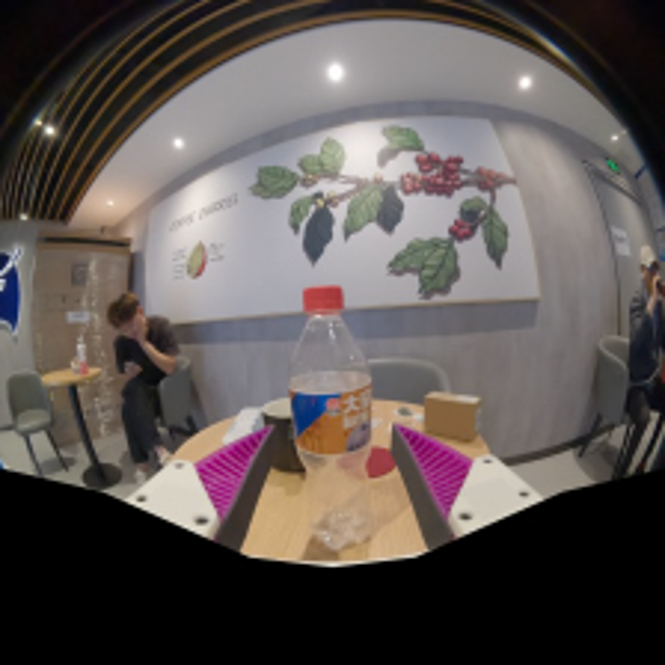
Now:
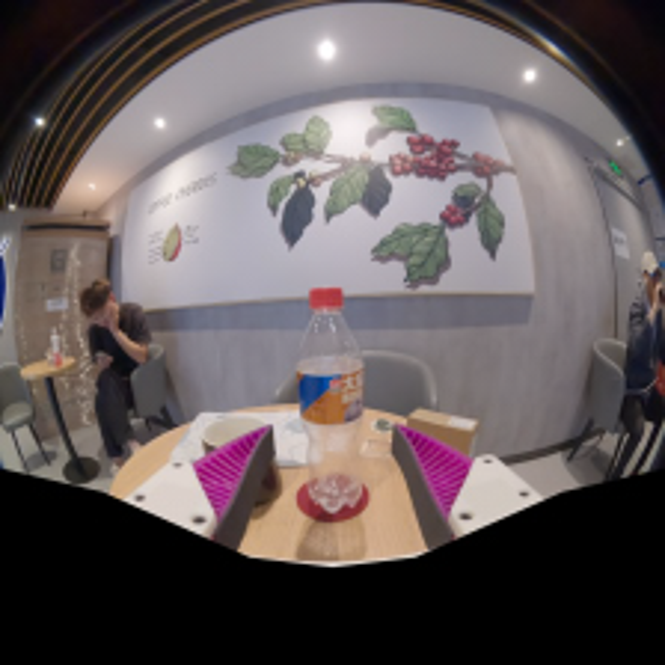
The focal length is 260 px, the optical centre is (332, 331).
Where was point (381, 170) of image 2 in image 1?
[393, 189]
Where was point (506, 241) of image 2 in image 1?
[510, 250]
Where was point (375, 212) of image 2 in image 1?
[390, 229]
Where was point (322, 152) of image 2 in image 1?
[337, 174]
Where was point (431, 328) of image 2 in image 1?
[445, 334]
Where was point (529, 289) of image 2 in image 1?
[535, 294]
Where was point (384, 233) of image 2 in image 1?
[399, 248]
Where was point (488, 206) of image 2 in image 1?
[492, 218]
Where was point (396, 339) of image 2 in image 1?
[412, 347]
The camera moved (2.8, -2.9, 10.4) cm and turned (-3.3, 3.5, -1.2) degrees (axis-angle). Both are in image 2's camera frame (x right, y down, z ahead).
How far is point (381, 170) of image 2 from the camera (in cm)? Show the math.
Same point in image 1: (393, 189)
Lens distortion: too large to triangulate
Depth ≈ 110.8 cm
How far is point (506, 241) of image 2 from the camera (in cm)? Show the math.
Same point in image 1: (510, 250)
Lens distortion: too large to triangulate
Depth ≈ 102.4 cm
